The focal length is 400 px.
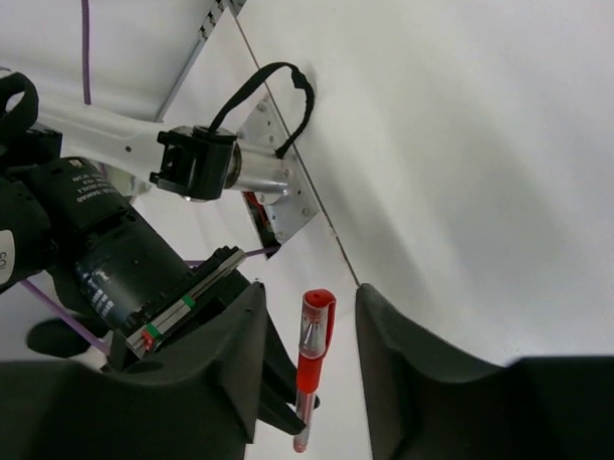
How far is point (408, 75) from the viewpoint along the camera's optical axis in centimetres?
41.1

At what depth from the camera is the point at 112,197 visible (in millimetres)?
238

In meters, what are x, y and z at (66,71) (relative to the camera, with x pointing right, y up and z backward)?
(-0.413, 0.272, -0.687)

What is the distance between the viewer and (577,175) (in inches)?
11.92

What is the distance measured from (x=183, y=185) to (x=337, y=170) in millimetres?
179

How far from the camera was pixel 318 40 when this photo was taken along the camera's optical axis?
1.651ft

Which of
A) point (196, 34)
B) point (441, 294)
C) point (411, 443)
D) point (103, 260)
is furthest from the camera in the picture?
point (196, 34)

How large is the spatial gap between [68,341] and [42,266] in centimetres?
150.0

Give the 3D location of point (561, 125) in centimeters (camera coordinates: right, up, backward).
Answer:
(20.5, 8.5, -31.1)

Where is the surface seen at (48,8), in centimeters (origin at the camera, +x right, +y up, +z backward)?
(-38.8, 33.3, -60.3)

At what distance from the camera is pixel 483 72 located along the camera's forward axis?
355 millimetres

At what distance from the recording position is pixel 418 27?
1.321 feet

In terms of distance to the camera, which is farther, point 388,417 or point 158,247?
point 158,247

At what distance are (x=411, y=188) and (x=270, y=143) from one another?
22.3 centimetres

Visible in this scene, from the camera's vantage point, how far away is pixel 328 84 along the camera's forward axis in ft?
1.613

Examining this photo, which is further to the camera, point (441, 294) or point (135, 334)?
point (441, 294)

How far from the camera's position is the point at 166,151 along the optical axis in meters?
0.429

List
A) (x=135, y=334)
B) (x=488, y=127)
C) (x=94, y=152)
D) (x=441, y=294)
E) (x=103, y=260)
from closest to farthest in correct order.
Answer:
(x=135, y=334) → (x=103, y=260) → (x=488, y=127) → (x=441, y=294) → (x=94, y=152)

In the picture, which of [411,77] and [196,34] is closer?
[411,77]

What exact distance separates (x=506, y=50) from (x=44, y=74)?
71.1 centimetres

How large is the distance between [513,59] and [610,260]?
18.5cm

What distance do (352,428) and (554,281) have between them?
28.2cm

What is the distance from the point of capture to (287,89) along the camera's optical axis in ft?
1.778
